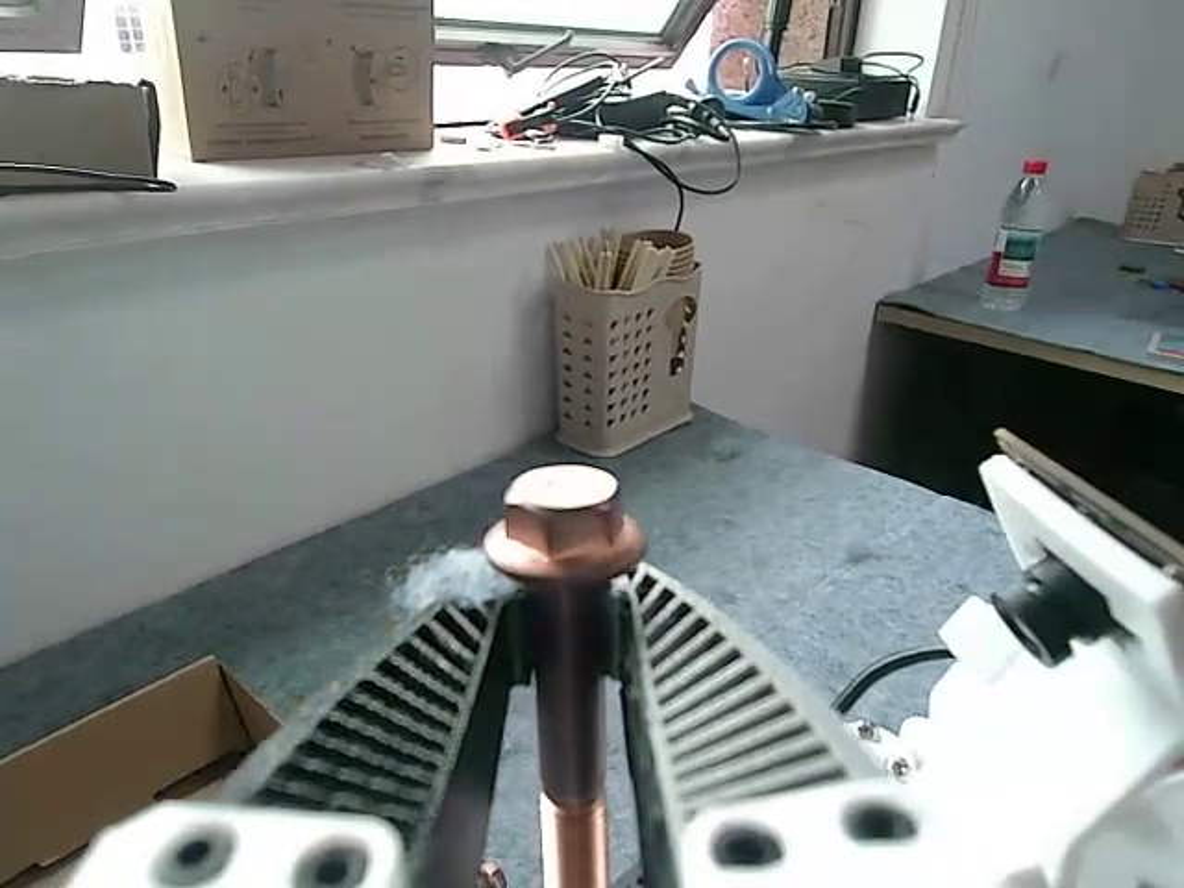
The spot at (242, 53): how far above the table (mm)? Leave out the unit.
329

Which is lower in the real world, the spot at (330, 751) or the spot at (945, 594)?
spot at (945, 594)

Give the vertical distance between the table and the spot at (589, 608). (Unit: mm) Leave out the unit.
273

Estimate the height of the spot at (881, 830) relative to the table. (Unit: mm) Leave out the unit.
281

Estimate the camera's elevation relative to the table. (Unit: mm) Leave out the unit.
344

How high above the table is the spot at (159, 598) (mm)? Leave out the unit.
0

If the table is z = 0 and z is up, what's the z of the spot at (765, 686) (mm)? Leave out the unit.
279

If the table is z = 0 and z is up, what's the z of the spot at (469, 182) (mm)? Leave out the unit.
247

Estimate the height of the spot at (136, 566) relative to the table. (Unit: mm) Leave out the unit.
29

